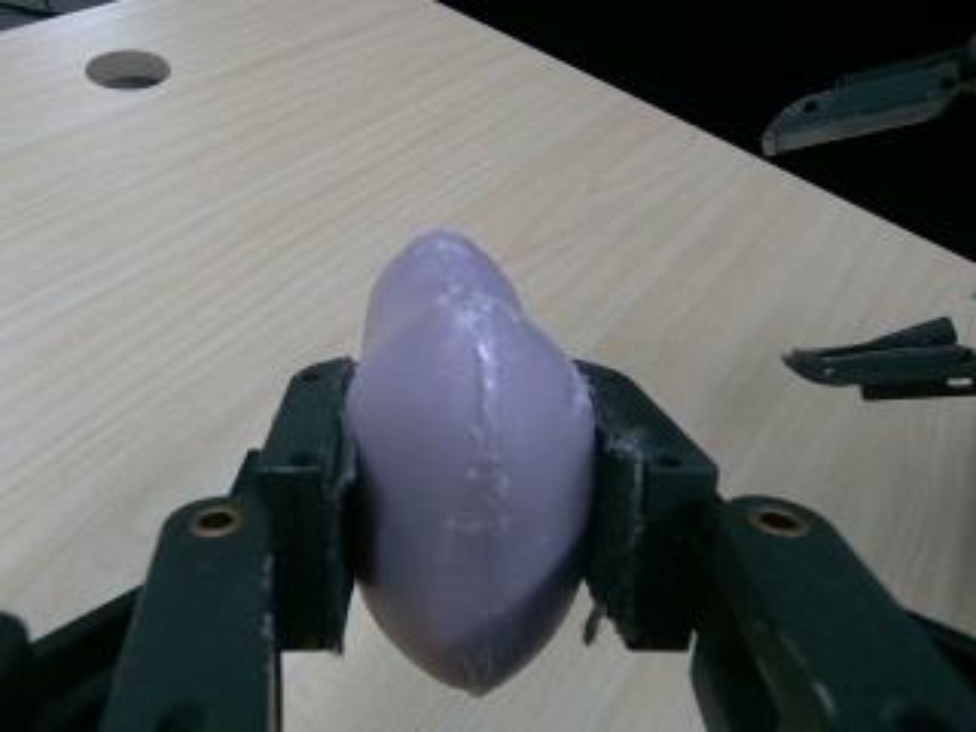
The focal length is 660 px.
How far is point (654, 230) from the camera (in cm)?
37.9
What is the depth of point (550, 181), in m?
0.398
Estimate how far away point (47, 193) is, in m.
0.332
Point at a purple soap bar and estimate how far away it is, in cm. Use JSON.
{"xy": [471, 425], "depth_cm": 7.2}
